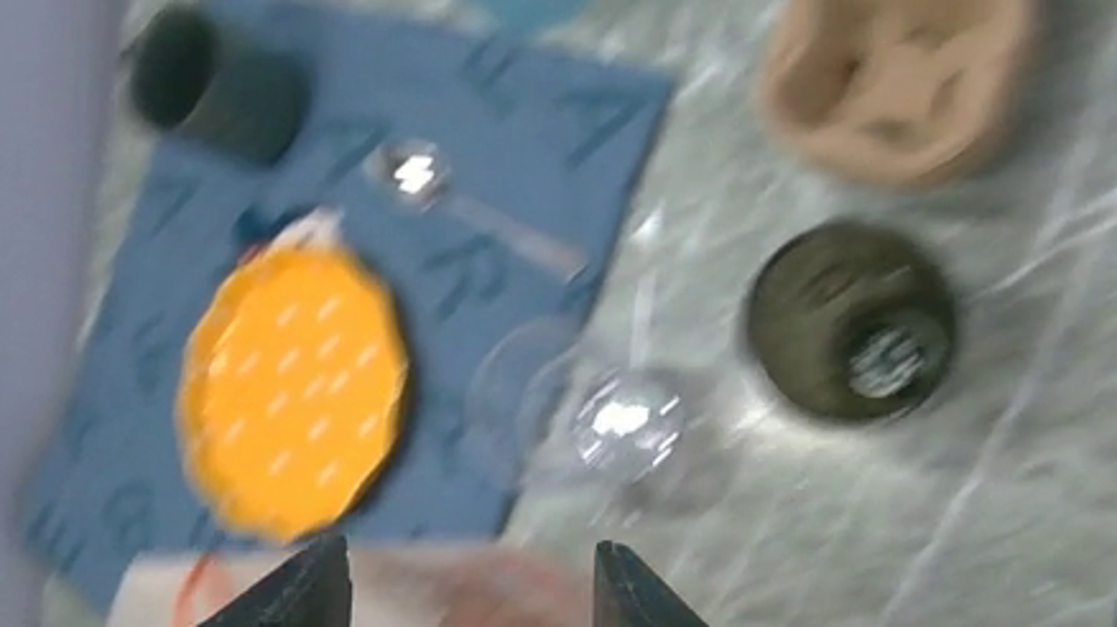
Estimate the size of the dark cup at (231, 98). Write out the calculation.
Physical size: about 12.1 cm
Opposite edges: (137, 48), (296, 133)
Apparent size = sqrt((296 - 137)^2 + (133 - 48)^2) = 180 px
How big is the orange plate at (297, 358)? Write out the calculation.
Physical size: about 19.8 cm
Opposite edges: (271, 540), (311, 247)
Apparent size = sqrt((311 - 271)^2 + (540 - 247)^2) = 296 px
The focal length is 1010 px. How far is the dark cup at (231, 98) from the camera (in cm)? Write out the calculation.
Depth = focal length * physical size / apparent size = 1010 * 12.1 / 180 = 67.9 cm
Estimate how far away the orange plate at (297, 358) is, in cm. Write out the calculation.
Depth = focal length * physical size / apparent size = 1010 * 19.8 / 296 = 67.6 cm
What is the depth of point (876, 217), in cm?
49.8
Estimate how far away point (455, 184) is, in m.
0.632
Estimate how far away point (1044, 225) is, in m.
0.458
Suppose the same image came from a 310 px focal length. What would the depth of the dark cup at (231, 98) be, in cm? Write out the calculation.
Depth = focal length * physical size / apparent size = 310 * 12.1 / 180 = 20.8 cm
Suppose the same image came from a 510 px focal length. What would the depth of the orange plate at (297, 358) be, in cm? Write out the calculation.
Depth = focal length * physical size / apparent size = 510 * 19.8 / 296 = 34.1 cm
